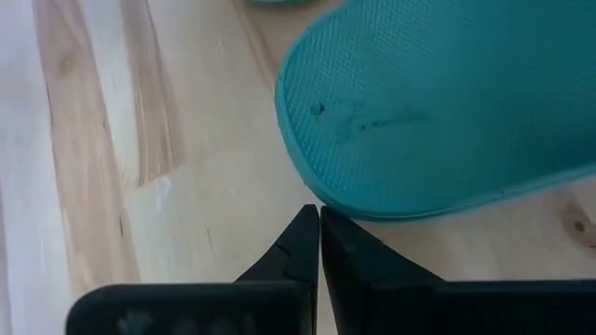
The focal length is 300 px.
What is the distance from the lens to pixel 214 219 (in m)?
0.14

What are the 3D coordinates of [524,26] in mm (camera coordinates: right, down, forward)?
(83, -51, 110)

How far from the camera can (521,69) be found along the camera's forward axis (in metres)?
0.11

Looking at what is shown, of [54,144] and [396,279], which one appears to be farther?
[54,144]

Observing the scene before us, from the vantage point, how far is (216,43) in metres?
0.16

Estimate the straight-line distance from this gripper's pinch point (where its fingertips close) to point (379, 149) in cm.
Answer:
3.2

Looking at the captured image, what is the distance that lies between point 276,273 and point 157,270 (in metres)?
0.11

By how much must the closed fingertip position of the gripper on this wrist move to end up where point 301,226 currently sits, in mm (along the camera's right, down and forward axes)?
(-10, -2, -23)

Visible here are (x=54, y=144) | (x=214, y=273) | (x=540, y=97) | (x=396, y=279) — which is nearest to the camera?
(x=396, y=279)

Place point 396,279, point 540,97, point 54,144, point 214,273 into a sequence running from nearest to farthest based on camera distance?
1. point 396,279
2. point 540,97
3. point 214,273
4. point 54,144

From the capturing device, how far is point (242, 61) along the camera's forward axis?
0.15m

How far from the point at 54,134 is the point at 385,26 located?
197 millimetres

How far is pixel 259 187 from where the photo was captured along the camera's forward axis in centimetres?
13.6

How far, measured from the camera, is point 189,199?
0.15 metres

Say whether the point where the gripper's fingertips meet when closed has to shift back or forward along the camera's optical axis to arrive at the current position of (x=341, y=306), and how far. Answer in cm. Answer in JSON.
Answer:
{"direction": "back", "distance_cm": 2.8}

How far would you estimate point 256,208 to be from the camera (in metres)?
0.13

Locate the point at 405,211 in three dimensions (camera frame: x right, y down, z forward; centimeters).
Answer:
(3.8, 1.6, 10.7)

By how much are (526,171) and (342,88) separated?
0.07 m

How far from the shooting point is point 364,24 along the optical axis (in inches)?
4.83

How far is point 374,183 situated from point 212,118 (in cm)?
8.6

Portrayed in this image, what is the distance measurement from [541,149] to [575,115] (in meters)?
0.01

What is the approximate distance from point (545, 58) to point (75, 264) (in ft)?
0.75

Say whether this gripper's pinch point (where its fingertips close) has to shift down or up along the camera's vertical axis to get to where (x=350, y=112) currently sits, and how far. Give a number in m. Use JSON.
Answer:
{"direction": "up", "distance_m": 0.039}

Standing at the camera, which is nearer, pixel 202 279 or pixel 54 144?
pixel 202 279

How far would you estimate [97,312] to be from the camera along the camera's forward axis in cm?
3.5

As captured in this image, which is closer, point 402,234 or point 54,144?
point 402,234

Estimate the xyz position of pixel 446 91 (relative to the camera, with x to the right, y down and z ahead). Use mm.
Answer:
(56, -28, 114)
